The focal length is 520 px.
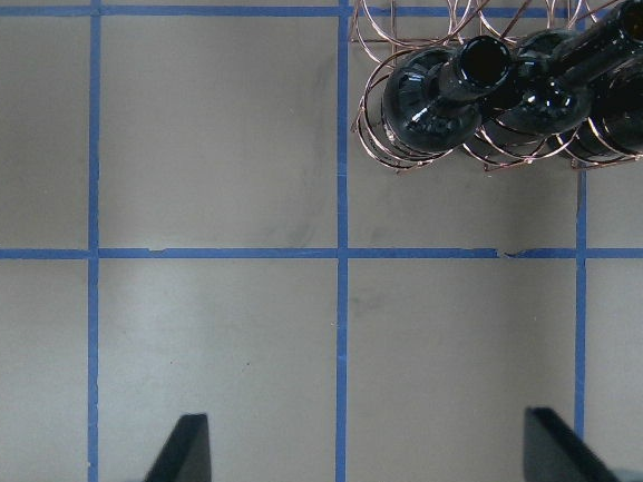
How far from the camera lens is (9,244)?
1.677 ft

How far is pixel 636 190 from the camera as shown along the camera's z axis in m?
0.512

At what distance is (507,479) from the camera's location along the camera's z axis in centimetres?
52.3

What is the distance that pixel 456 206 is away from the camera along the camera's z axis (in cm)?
51.2

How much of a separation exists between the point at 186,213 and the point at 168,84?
0.422 ft

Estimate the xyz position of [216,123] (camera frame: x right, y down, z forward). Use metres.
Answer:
(-0.104, -0.117, 0.508)

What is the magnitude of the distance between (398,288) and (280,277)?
0.389ft

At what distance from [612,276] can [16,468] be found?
62.8 cm

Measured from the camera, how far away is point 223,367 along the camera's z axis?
1.697 ft

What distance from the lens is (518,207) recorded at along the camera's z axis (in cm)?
51.3

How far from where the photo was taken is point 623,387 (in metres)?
0.520

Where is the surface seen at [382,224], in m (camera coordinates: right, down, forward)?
(0.061, -0.017, 0.513)

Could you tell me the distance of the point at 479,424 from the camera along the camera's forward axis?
521mm

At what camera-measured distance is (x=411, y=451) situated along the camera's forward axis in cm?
52.2

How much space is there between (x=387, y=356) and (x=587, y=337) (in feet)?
0.669

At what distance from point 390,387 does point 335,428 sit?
0.068 metres

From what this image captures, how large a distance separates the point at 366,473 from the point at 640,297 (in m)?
0.329

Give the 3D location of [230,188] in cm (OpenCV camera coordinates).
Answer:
(-9.1, -5.2, 51.0)
